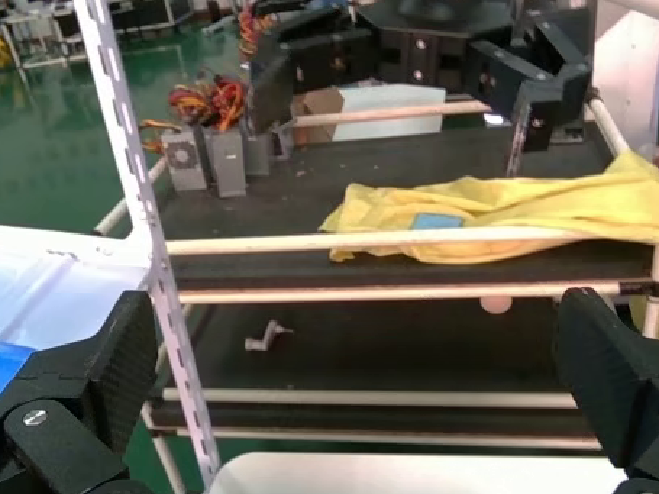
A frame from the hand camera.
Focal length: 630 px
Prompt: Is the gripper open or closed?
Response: The gripper is open, with its two black fingers wide apart.

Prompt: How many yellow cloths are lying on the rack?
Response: One

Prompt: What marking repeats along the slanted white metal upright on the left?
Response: A row of slots

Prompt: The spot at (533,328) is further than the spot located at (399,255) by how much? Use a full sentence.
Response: The difference in camera distance, the spot at (533,328) minus the spot located at (399,255), is 40 cm.

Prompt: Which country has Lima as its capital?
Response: Peru

